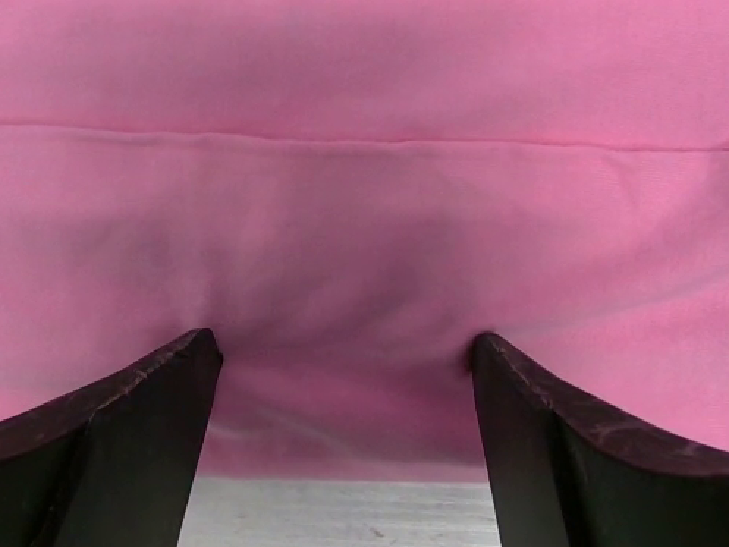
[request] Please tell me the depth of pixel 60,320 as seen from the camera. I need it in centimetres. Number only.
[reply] 15.4
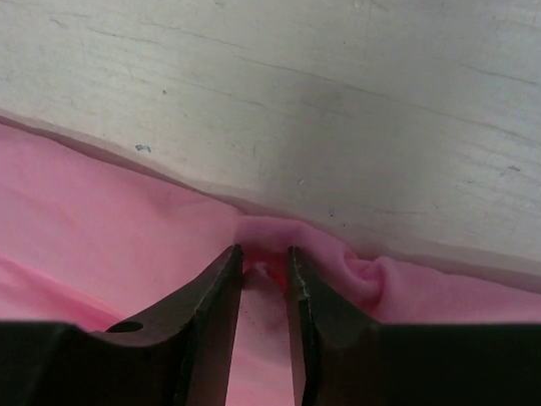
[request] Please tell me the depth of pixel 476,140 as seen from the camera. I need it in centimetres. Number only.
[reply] 11.1
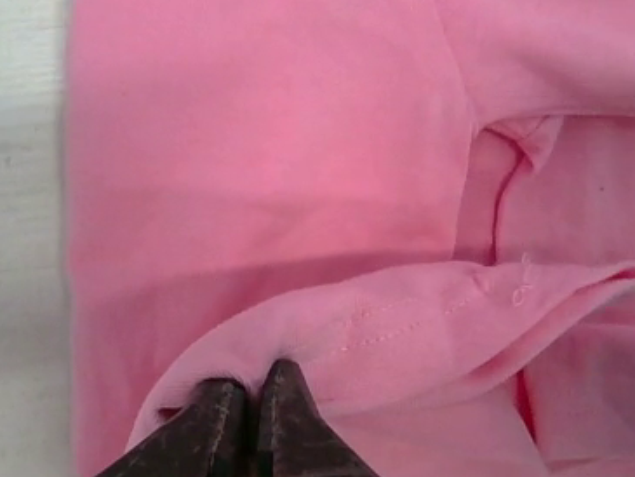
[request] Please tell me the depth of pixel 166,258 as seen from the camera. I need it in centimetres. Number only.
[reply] 19.3
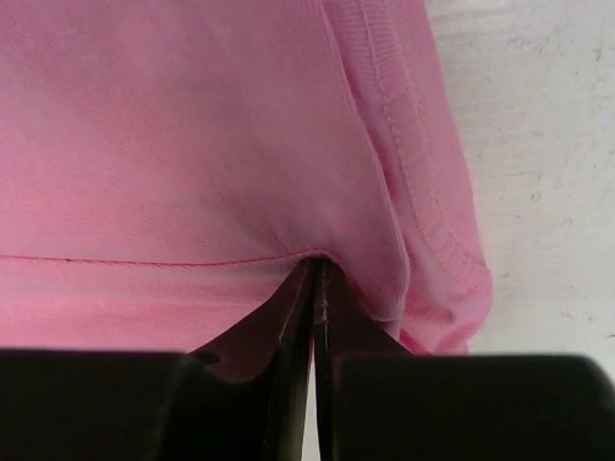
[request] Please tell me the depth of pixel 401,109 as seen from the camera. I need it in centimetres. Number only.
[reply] 11.1
